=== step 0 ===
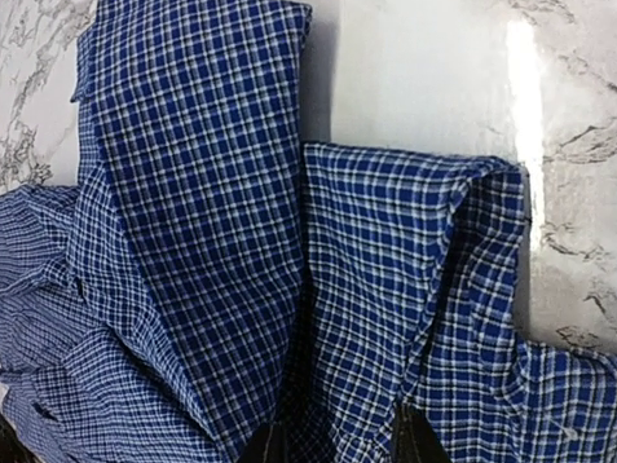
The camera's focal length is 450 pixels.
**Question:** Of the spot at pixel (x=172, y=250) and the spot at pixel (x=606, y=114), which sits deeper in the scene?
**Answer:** The spot at pixel (x=172, y=250).

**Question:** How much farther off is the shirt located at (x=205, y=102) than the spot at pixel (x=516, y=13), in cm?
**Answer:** Approx. 3.0 cm.

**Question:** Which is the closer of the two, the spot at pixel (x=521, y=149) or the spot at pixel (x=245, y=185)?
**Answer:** The spot at pixel (x=521, y=149).

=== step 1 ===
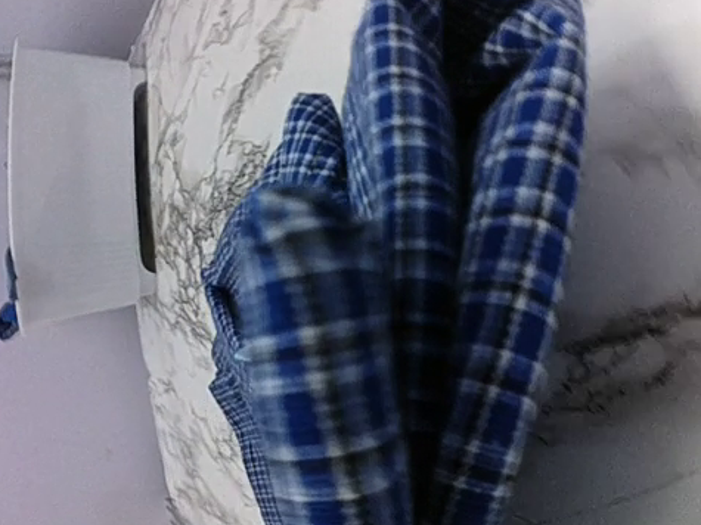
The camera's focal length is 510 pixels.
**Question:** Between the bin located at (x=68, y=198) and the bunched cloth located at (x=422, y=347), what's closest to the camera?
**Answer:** The bunched cloth.

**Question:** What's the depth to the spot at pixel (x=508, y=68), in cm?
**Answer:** Approx. 7.6 cm.

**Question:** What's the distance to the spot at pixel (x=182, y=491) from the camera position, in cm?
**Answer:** Approx. 63.5 cm.

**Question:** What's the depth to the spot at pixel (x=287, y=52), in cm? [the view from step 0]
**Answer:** Approx. 14.6 cm.

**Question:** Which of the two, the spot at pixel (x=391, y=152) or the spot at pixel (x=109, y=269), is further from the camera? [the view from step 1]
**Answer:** The spot at pixel (x=109, y=269).

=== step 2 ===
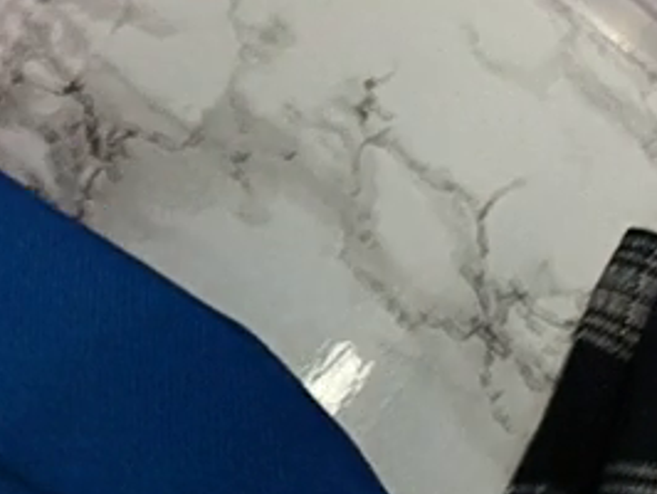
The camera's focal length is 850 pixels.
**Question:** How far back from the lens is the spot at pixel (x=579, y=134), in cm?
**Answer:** Approx. 26.2 cm.

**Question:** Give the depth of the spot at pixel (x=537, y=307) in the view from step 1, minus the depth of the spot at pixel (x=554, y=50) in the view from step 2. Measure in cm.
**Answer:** -20.8 cm.

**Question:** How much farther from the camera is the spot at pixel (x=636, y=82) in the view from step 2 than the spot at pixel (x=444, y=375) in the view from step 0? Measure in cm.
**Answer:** 13.9 cm.

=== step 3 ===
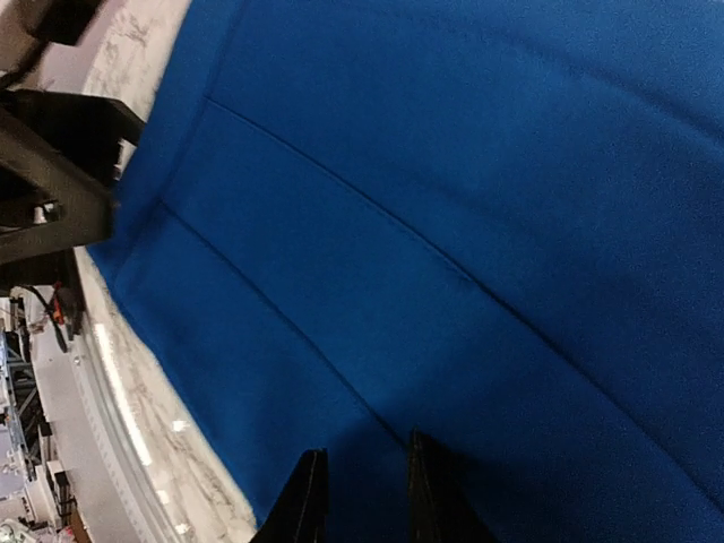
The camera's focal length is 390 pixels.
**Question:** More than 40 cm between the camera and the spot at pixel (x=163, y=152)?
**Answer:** No.

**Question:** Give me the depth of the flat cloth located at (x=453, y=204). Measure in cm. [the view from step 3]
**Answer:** Approx. 9.4 cm.

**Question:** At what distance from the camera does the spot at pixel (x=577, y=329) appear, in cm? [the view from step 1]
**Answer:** Approx. 14.1 cm.

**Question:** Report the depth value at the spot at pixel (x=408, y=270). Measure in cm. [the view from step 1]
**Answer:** Approx. 6.8 cm.

